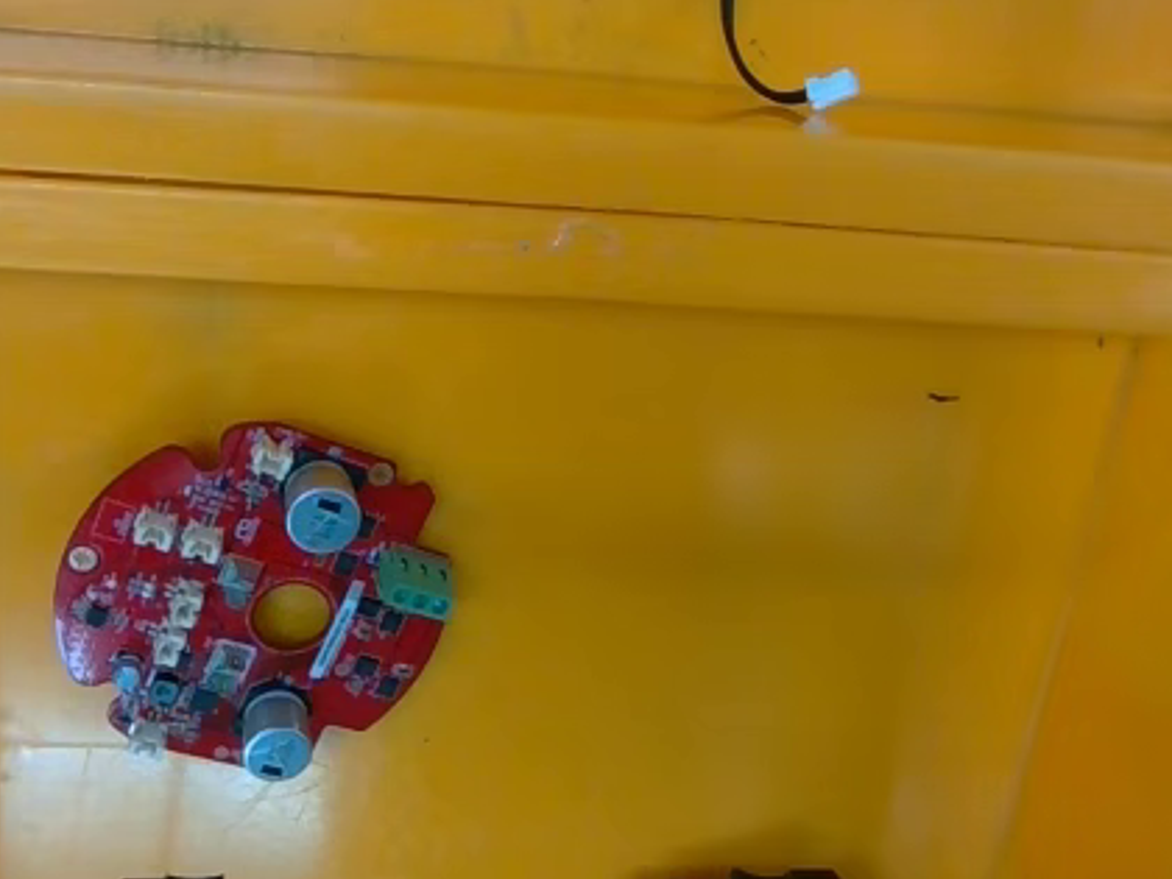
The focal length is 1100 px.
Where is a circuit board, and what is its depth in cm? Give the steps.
Pixel: (166, 581)
Edge pixels: (56, 636), (420, 552)
Apparent span = √((420 − 56)² + (636 − 552)²) = 374 px
Actual span ≈ 8.7 cm
Distance = focal length × actual span / apparent span = 1100 × 8.7 / 374 = 25.6 cm
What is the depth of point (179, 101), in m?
0.172
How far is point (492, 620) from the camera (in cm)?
27.7
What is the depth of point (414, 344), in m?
0.252
